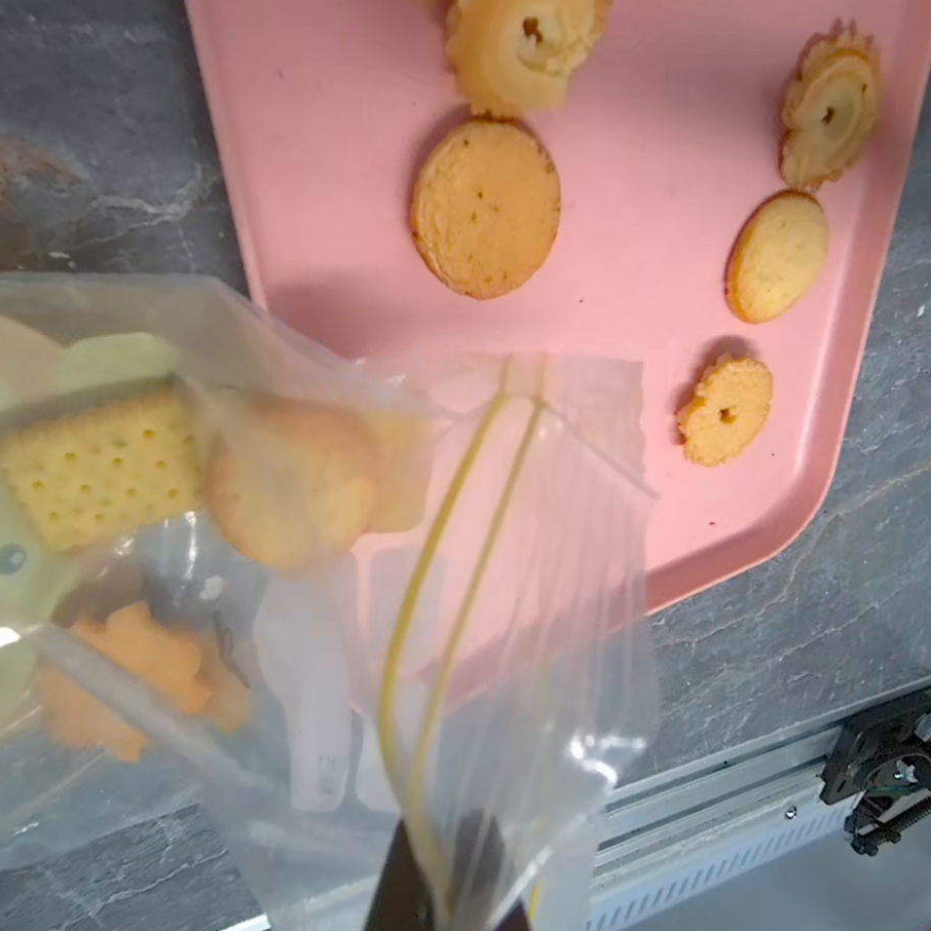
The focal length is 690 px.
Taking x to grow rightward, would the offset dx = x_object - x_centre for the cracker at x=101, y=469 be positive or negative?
negative
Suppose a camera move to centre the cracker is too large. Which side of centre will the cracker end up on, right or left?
right
